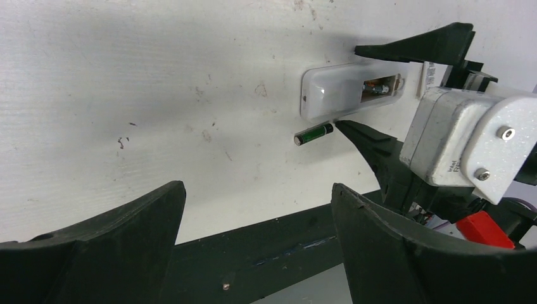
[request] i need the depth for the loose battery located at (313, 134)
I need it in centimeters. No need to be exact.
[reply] The camera is 27 cm from the loose battery located at (313, 134).
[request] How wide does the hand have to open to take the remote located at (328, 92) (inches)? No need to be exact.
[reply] My estimate is 2 in.
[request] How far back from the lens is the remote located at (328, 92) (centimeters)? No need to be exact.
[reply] Roughly 24 cm from the viewpoint.
